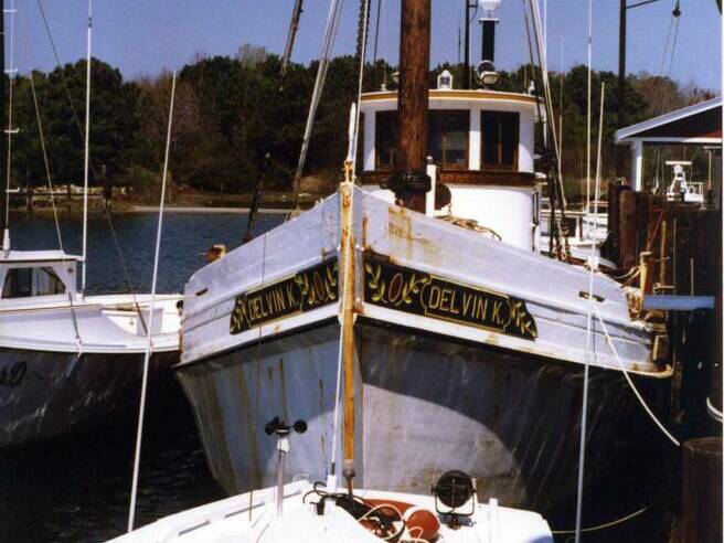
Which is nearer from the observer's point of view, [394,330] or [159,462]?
[394,330]

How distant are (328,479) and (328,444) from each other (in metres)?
1.40

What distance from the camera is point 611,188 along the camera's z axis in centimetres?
2194

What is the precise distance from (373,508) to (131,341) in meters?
9.92

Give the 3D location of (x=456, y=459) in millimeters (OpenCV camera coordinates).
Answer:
(925, 1844, 9750)

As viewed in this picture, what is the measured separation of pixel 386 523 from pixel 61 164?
64.8m

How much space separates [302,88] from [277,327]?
116 feet

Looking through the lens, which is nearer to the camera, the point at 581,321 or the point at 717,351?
the point at 717,351

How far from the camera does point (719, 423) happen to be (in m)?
6.34

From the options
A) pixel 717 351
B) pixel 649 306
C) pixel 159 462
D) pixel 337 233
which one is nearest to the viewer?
pixel 717 351

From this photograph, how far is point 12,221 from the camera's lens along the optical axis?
6531cm

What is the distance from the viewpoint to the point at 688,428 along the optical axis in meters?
15.4

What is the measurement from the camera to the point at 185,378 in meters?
11.3

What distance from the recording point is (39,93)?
64.4 meters

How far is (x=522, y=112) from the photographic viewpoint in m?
12.7

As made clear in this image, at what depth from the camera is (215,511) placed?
778 centimetres

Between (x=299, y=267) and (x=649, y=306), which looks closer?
(x=299, y=267)

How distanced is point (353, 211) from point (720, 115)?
41.4 feet

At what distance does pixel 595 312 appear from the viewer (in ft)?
33.7

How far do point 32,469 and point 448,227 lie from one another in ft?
28.2

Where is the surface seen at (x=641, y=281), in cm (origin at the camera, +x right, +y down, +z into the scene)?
(324, 12, 1153)

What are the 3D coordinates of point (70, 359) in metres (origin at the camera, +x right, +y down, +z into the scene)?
(-4.54, 1.36, 15.46)

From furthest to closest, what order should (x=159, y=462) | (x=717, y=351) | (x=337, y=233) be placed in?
(x=159, y=462) > (x=337, y=233) > (x=717, y=351)
